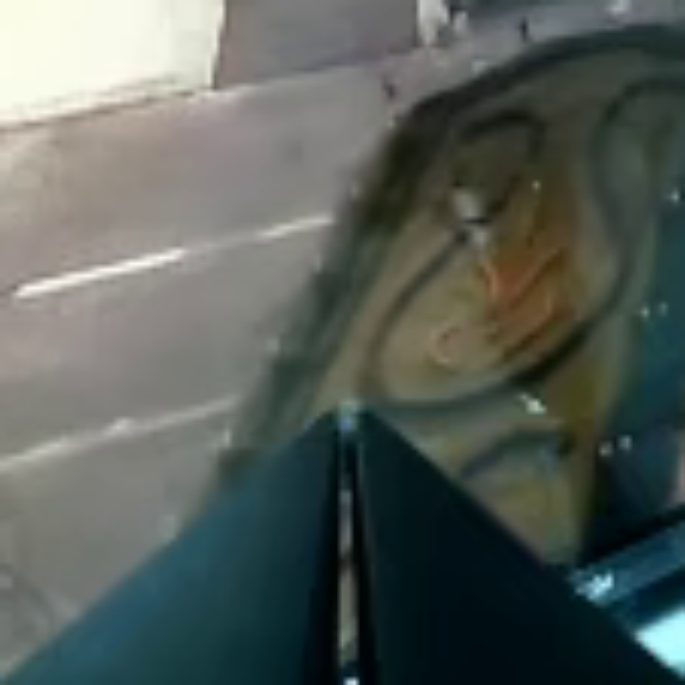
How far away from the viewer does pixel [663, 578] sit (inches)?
16.9
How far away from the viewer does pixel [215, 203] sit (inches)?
13.7
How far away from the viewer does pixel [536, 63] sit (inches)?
15.4
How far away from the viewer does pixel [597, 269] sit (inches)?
16.0
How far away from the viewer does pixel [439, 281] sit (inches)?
15.0
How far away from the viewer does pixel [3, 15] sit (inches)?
12.6
